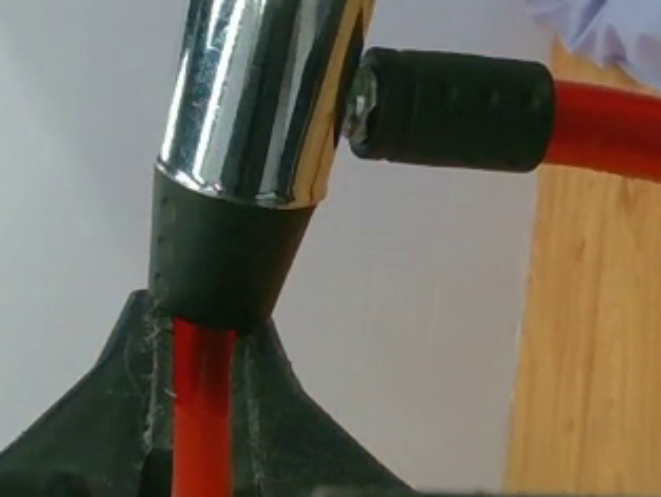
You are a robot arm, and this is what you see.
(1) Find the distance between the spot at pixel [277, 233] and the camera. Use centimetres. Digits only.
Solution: 12.3
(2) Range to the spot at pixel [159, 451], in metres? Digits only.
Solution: 0.087
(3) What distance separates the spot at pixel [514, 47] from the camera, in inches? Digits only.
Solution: 37.2
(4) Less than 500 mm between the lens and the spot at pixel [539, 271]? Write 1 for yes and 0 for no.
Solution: 0
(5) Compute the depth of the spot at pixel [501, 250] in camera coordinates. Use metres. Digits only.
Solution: 0.880
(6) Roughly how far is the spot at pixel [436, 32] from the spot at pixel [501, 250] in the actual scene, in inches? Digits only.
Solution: 8.9
